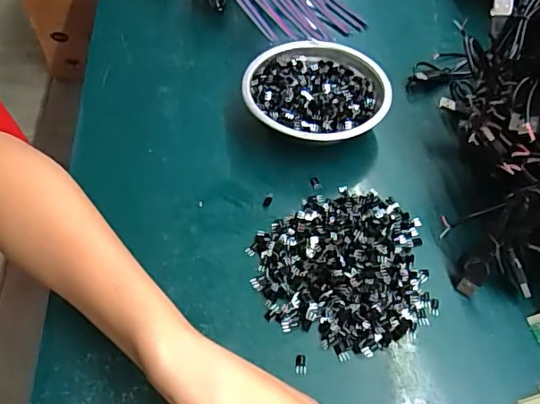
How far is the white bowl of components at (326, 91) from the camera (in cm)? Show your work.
Edges: (241, 90), (392, 90)
Actual span ≈ 13.6 cm
Apparent span = 392 - 241 = 151 px
Focal length ≈ 510 px
Distance from the camera = focal length × actual span / apparent span = 510 × 13.6 / 151 = 45.9 cm
